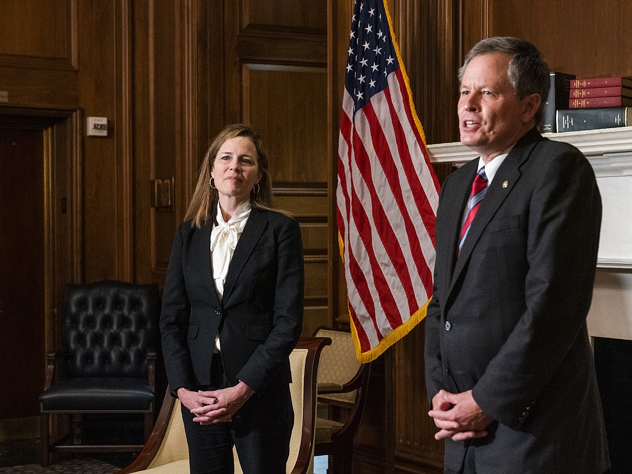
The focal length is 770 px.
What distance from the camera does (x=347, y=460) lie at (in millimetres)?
3964

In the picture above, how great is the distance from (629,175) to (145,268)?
3.97m

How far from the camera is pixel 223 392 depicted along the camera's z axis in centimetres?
217

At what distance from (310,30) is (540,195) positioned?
4.54m

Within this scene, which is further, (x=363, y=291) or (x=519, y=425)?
(x=363, y=291)

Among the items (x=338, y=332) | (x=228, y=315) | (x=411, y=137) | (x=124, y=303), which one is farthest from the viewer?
(x=124, y=303)

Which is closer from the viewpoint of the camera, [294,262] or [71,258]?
[294,262]

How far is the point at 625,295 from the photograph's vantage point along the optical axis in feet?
10.3

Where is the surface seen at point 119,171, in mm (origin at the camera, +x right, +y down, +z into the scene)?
(-1500, -498, 5911)

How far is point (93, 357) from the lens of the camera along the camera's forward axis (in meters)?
5.31

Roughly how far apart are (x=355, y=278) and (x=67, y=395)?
6.79ft

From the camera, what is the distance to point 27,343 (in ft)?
19.0

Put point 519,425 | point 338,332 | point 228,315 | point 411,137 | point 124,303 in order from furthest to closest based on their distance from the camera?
point 124,303 → point 338,332 → point 411,137 → point 228,315 → point 519,425

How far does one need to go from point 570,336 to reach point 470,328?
0.21 metres

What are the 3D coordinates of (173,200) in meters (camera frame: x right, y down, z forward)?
(-1.07, -0.28, 5.81)

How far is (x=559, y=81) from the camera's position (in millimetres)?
3094

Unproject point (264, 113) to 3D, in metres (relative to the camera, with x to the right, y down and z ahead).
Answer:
(-0.40, -0.94, 5.88)

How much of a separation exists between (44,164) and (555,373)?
5.01 m

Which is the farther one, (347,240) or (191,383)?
(347,240)

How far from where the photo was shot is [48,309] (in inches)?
229

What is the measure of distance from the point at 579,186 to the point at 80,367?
437 cm

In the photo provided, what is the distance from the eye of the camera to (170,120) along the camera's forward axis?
586 cm

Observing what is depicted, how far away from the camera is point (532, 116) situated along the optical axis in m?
1.73
